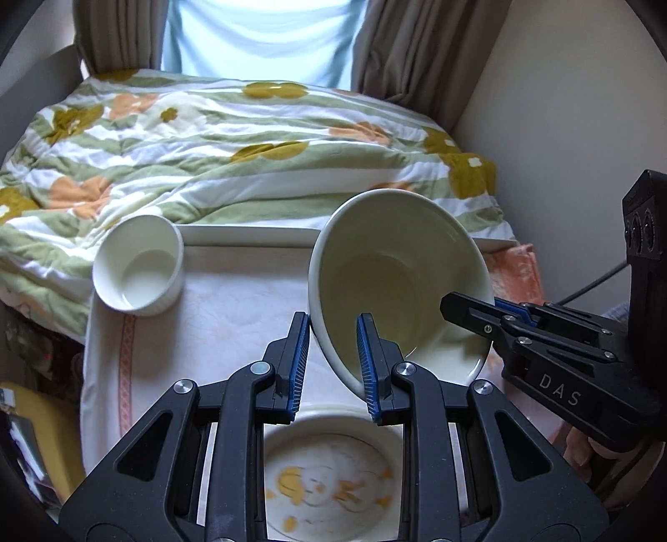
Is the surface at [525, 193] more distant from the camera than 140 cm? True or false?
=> False.
